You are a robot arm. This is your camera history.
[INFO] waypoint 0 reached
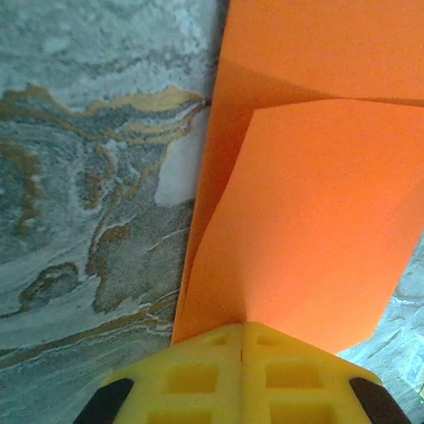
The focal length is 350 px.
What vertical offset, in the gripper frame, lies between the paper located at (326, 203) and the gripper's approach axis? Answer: Up by 3.7 cm
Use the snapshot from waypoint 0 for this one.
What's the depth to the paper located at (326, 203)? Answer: Roughly 8.6 cm
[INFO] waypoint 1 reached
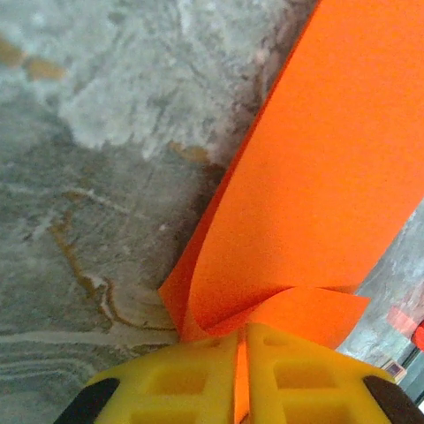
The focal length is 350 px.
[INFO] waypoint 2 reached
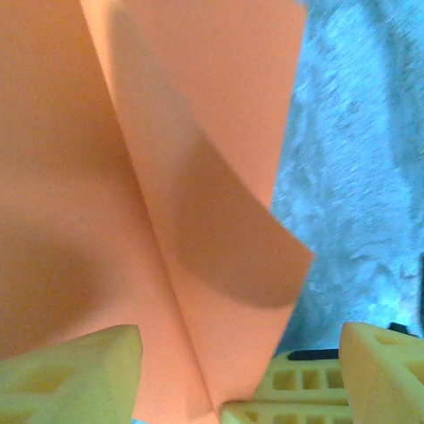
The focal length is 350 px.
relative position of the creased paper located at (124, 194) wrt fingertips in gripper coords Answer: Left by 3.2 cm, up by 3.5 cm, forward by 1.9 cm
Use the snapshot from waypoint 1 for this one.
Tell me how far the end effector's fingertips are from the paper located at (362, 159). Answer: Roughly 5.8 cm
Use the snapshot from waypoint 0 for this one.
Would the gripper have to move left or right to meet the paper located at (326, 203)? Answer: Right
